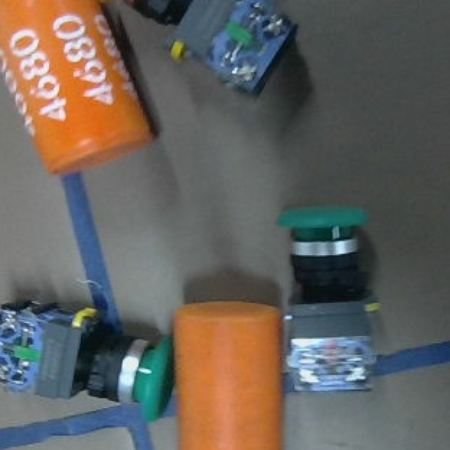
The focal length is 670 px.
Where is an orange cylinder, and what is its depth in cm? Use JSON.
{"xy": [56, 56], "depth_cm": 23.4}
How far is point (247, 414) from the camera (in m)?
0.26
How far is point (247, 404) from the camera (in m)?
0.26
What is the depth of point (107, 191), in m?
0.26
